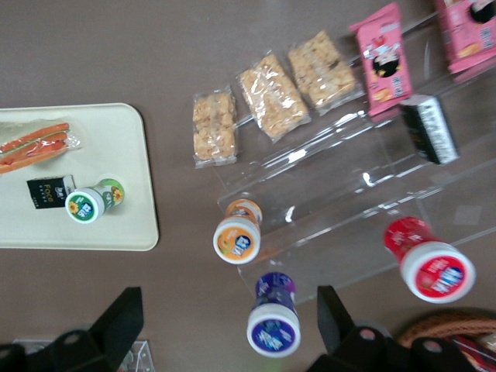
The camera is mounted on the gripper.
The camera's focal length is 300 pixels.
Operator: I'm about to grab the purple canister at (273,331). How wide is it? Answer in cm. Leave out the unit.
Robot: 4.9
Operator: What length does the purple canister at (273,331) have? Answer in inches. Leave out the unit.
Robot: 3.7
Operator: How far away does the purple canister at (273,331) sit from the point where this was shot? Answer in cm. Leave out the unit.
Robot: 30.4
